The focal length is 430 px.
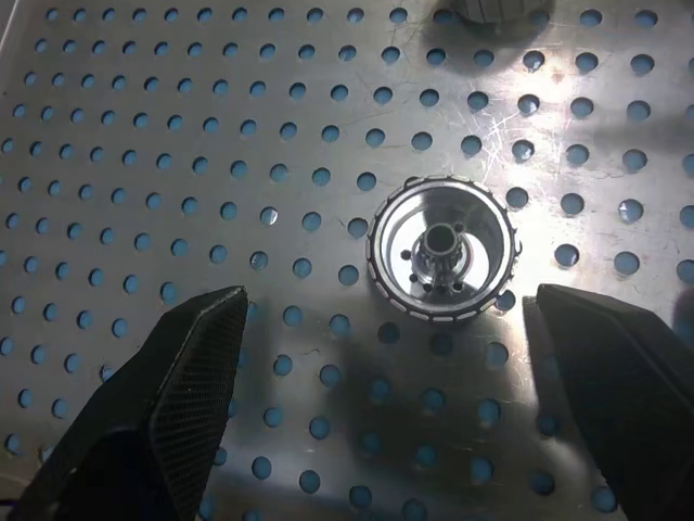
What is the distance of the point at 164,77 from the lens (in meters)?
0.156

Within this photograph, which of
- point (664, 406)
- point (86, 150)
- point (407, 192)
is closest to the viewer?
point (664, 406)

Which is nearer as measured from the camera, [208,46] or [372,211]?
[372,211]

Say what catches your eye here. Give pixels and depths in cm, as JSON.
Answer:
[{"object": "roller", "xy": [442, 255], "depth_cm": 9.8}]

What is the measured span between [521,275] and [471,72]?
0.066 metres

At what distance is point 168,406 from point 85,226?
115mm

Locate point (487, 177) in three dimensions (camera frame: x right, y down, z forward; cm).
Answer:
(4.1, -2.6, 12.4)

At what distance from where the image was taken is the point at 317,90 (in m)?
0.142

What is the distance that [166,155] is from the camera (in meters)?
0.150

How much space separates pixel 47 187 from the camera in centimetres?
15.8

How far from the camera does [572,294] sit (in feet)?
0.292

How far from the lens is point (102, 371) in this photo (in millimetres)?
140

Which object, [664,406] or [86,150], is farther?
[86,150]

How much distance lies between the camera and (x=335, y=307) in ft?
0.405

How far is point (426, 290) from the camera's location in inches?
4.11

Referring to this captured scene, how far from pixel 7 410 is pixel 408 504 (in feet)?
0.442

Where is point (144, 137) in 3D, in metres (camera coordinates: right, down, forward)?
(-0.073, -0.046, 0.152)

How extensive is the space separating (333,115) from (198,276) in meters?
0.067
